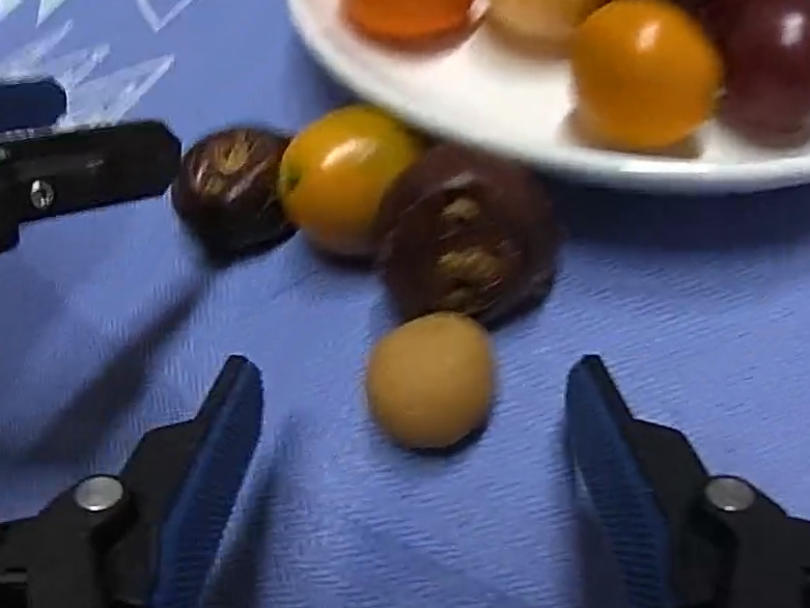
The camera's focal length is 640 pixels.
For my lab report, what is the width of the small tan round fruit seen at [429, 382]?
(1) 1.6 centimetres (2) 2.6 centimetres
2

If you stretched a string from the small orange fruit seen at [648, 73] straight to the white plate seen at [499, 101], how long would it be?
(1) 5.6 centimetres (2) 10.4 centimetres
1

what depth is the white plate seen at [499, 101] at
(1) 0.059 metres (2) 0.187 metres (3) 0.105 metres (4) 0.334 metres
2

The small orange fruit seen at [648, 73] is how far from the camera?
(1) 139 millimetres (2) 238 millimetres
1

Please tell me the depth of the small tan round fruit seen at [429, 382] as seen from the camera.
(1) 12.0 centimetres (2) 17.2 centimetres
1

